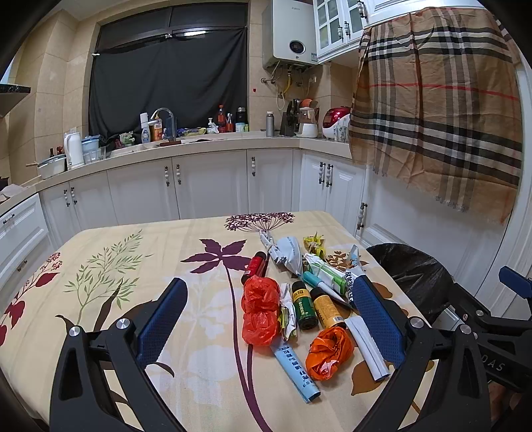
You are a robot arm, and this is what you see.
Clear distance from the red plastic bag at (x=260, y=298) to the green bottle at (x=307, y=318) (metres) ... 0.021 meters
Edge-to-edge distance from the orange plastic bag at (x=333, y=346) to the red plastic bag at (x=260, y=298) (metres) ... 0.039 meters
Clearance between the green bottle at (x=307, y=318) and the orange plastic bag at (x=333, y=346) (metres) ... 0.026 meters
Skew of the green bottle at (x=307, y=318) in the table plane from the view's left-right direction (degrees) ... 85°
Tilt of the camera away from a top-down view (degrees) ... 66°
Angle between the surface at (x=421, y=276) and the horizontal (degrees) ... 49°
